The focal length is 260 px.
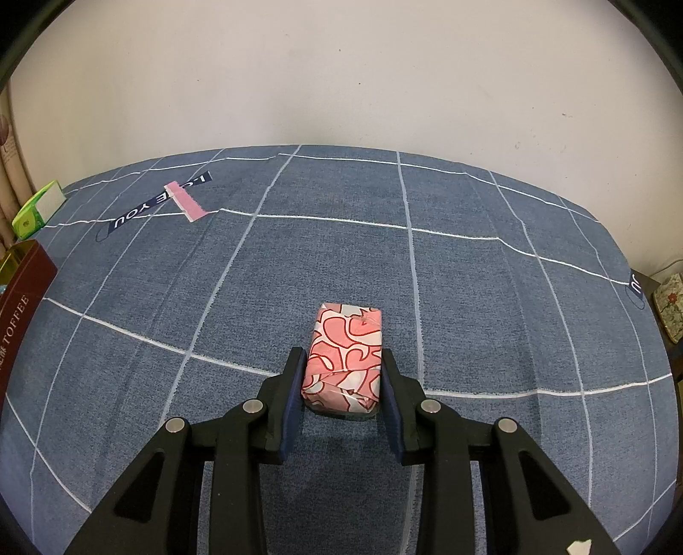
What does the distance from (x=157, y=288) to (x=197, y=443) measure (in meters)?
0.138

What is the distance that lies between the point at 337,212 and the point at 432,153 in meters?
0.188

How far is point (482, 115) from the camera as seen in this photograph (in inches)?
9.41

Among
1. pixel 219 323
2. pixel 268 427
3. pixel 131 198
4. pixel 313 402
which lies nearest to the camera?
pixel 268 427

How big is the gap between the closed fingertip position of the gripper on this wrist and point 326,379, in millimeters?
29

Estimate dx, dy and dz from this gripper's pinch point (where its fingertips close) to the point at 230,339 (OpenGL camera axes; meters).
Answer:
(-0.062, 0.009, -0.006)

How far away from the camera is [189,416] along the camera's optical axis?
0.105 metres

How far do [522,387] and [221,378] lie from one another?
0.542 feet

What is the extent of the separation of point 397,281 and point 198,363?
0.128 metres

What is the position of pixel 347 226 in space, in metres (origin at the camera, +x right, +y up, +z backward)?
(0.006, 0.048, -0.197)

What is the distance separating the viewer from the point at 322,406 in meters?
0.099

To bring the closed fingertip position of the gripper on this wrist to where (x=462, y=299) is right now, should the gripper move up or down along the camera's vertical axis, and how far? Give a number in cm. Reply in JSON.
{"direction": "up", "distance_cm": 3.1}

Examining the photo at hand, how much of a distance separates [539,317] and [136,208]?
0.407 meters

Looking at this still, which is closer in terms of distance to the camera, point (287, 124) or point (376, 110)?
point (376, 110)

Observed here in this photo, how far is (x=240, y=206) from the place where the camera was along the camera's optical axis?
21.6 cm

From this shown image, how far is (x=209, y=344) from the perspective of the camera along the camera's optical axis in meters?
0.132

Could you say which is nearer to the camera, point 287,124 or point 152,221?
point 152,221

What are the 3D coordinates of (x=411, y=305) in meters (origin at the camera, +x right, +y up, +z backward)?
(0.042, -0.009, -0.152)

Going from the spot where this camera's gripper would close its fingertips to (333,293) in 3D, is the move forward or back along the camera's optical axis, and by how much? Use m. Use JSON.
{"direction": "forward", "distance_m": 0.027}

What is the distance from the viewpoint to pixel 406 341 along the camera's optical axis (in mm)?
137

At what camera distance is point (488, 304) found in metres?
0.153

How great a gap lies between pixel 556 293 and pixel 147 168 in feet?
1.788

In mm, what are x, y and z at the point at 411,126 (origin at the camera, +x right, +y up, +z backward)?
(89, 204, -274)

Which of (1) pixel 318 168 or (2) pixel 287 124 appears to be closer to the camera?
(1) pixel 318 168

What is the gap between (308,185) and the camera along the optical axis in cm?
23.7

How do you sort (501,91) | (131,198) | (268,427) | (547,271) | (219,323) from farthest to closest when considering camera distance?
1. (131,198)
2. (501,91)
3. (547,271)
4. (219,323)
5. (268,427)

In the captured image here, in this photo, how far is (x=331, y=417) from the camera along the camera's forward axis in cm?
11.1
